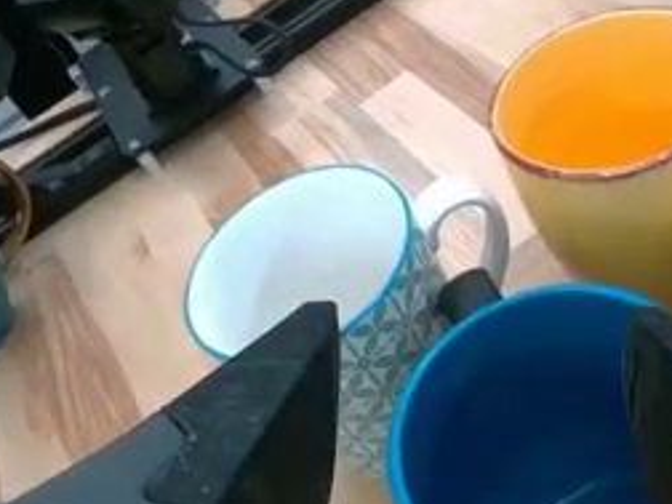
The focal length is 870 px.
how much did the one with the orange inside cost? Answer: can't tell from the photo
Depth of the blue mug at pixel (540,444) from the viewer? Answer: 281 millimetres.
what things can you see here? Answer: a patterned mug with a blue rim, a blue cup, a yellow and orange cup, black gripper fingers and some black equipment on a wooden surface.
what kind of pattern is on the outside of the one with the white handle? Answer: a repeating leafy, flower-like pattern
